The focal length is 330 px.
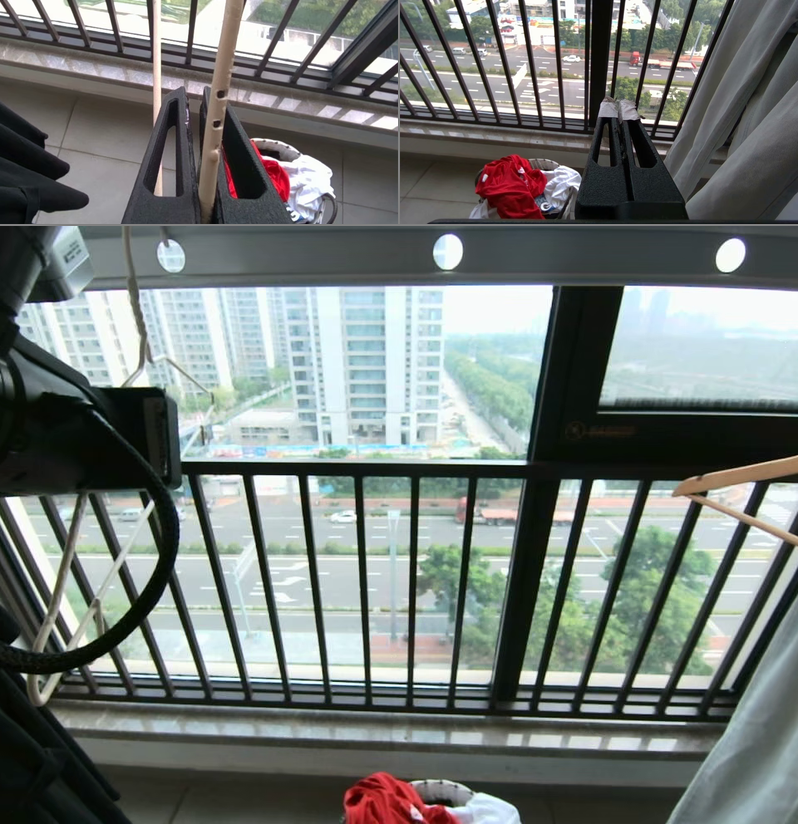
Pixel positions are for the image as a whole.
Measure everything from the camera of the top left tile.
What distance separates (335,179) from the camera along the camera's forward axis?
56.76 inches

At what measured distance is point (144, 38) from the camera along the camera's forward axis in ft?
3.901

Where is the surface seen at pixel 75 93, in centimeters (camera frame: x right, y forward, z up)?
(-55.7, 144.7, 8.3)

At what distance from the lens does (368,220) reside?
1.407 meters

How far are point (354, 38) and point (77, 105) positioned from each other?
1.100 m

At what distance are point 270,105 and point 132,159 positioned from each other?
0.606 metres

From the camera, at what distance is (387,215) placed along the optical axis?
142.1cm

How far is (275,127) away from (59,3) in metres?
0.949

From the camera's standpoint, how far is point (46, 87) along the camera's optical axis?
1.430m

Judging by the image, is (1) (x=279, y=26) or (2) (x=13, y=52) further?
(2) (x=13, y=52)

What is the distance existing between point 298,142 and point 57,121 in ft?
3.445

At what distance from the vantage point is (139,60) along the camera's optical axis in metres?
1.204

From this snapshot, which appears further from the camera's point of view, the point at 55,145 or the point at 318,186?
the point at 55,145

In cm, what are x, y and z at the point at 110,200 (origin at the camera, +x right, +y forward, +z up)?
(-36.7, 133.6, -36.5)

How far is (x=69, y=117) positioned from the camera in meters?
1.426

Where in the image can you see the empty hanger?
(225,51)

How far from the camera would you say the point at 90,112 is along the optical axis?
1442 millimetres

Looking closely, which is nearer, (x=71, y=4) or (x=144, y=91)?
(x=71, y=4)
